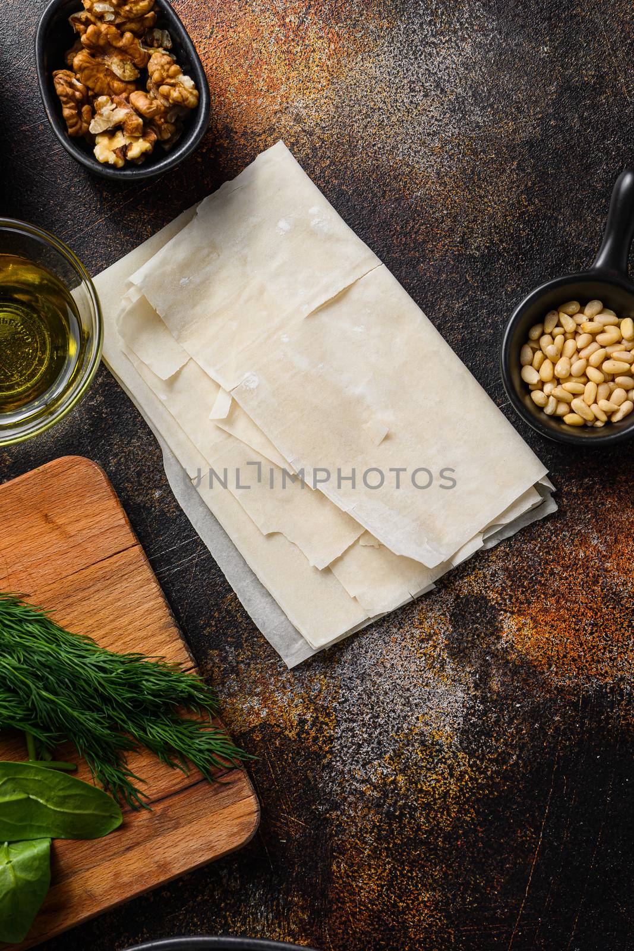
Along whichever side is longest, how long is the stack of filo pastry sheet located at 313,402, in inches? Answer: 8.3
Can I get the width of the stack of filo pastry sheet located at 313,402, in inches? Answer: 5.4
How far back from the lens is the stack of filo pastry sheet located at 313,402, in inches? Answer: 16.2
